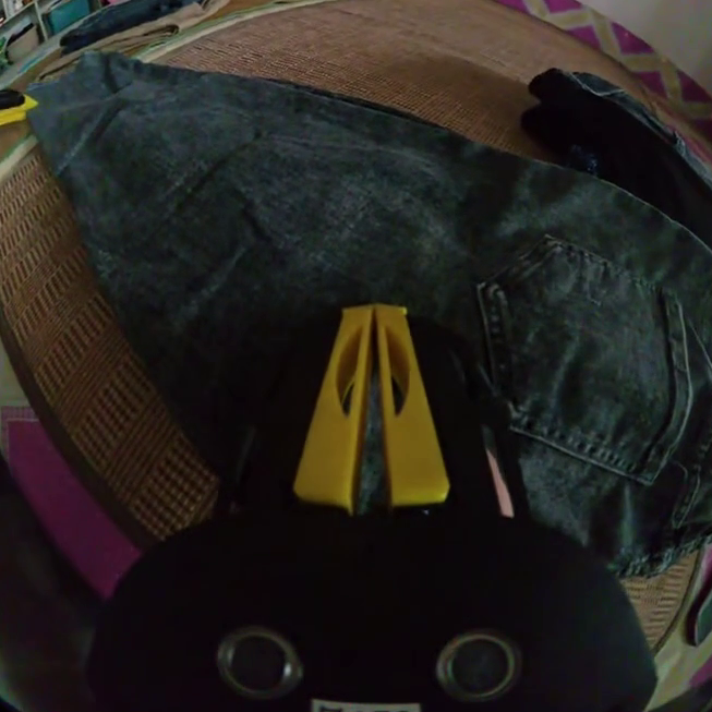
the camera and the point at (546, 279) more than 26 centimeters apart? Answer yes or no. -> No.
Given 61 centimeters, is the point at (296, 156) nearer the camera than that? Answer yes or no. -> Yes.
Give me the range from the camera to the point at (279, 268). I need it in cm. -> About 20.5 centimeters.
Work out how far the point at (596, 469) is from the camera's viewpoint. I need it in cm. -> About 16.7 centimeters.
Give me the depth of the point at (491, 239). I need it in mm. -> About 218 millimeters.
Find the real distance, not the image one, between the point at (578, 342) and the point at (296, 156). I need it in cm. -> About 28.1 centimeters.
